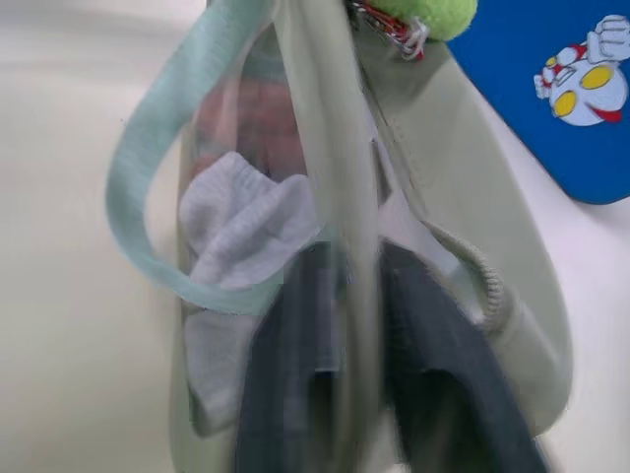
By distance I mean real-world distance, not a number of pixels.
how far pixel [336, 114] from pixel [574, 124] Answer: Roughly 16.7 in in a straight line.
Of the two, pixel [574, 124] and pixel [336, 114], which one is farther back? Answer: That would be pixel [574, 124].
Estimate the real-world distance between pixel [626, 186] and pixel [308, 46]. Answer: Roughly 16.7 in.
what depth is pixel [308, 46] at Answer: I'd estimate 4.7 in.
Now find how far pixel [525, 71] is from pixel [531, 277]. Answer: About 16.7 in.
